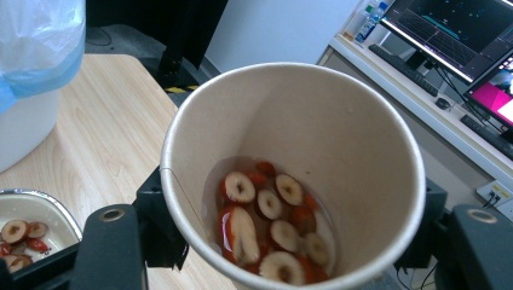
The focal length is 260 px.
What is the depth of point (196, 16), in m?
1.487
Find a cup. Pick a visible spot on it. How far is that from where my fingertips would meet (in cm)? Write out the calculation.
Where the fingertips would meet: pixel (276, 160), depth ≈ 11.2 cm
Cup: pixel (315, 121), depth ≈ 11.1 cm
Ahead = object depth - fingertip depth = 11.1 - 11.2 = -0.1 cm
Right of the fingertips ≈ 1.6 cm
Down from the fingertips ≈ -1.7 cm
Distance = √(ahead² + right² + down²) = √((-0.1)² + 1.6² + (-1.7)²) = 2.3 cm
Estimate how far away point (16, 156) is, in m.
0.332
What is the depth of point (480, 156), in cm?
104.1
